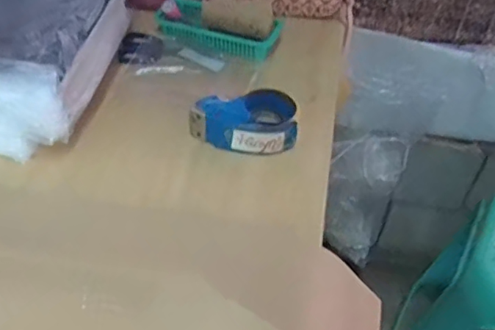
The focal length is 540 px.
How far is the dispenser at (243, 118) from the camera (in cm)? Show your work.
Edge pixels: (189, 122), (297, 122)
Physical span ~ 16.2 cm
Span in pixels = 297 - 189 = 108 px
Distance = focal length * physical span / span in pixels = 540 * 16.2 / 108 = 81.0 cm
